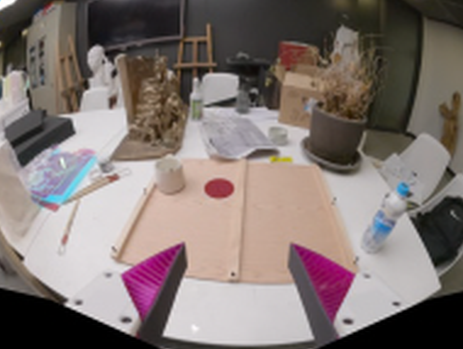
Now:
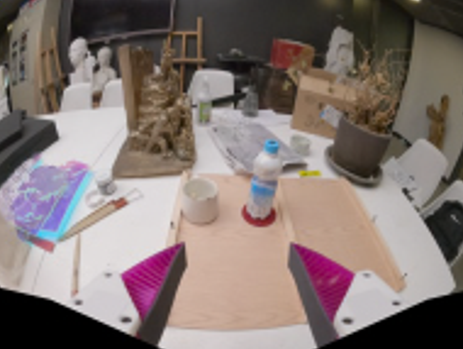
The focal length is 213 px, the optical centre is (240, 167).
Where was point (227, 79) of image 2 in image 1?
[232, 81]
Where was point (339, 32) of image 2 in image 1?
[344, 32]
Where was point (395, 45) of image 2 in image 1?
[405, 43]
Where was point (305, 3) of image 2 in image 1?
[310, 5]
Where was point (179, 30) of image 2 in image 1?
[189, 37]
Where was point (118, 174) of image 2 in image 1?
[116, 157]
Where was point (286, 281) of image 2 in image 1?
[223, 243]
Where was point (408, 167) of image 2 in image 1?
[410, 162]
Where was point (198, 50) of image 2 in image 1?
[209, 55]
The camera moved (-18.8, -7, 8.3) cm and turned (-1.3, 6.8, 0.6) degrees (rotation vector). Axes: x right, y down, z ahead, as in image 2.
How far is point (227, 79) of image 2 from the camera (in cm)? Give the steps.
Same point in image 1: (232, 81)
Lens distortion: too large to triangulate
Depth ≈ 176.3 cm
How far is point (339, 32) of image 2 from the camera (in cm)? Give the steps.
Same point in image 1: (344, 32)
Lens distortion: too large to triangulate
Depth ≈ 185.7 cm
